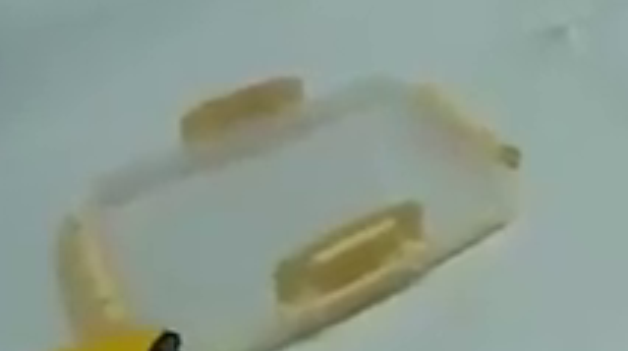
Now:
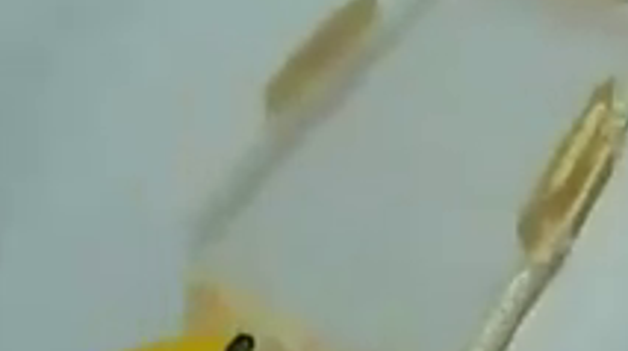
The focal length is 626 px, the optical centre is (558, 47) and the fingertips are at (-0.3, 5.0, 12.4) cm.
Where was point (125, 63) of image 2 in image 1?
[128, 62]
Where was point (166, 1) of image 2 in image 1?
[183, 31]
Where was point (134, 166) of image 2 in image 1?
[90, 133]
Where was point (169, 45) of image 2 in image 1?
[164, 63]
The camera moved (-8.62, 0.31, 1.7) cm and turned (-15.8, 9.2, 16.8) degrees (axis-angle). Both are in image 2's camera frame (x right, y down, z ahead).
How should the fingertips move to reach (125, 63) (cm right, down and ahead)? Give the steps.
In image 1: (128, 62)
Lens distortion: too large to triangulate
Depth by eye ≈ 23.7 cm
Right of the camera ≈ -19.9 cm
Down from the camera ≈ 0.7 cm
Offset = (right, down, depth) - fingertips = (-19.9, 0.7, 23.7) - (-0.3, 5.0, 12.4) = (-19.6, -4.3, 11.3) cm
Between the fingers? no
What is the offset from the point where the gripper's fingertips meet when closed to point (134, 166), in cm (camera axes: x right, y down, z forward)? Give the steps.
In image 1: (90, 133)
Lens distortion: too large to triangulate
Depth by eye ≈ 19.8 cm
Right of the camera ≈ -16.4 cm
Down from the camera ≈ 4.6 cm
Offset = (right, down, depth) - fingertips = (-16.4, 4.6, 19.8) - (-0.3, 5.0, 12.4) = (-16.1, -0.4, 7.4) cm
Between the fingers? no
